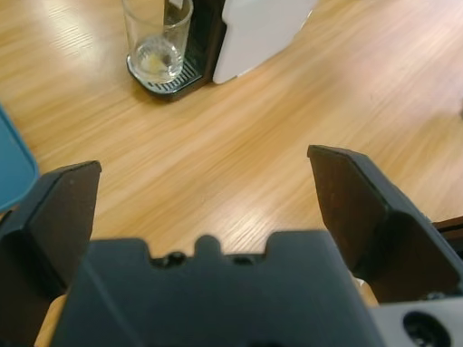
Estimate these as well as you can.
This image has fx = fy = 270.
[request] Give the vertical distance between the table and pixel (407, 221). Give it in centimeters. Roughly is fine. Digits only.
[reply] 24
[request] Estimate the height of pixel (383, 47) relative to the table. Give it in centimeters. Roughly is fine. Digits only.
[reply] 0
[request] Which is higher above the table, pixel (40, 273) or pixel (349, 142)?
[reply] pixel (40, 273)
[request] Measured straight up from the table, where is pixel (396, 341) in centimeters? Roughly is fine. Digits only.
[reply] 25
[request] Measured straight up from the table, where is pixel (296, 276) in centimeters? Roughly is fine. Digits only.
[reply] 25
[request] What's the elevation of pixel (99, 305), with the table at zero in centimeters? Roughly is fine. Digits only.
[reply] 24
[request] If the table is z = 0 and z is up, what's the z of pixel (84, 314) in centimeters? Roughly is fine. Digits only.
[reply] 24
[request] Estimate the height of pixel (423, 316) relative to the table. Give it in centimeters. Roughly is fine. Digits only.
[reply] 25
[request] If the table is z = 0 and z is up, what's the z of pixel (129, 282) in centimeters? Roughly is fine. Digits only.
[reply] 24
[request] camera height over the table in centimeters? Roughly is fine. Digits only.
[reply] 30
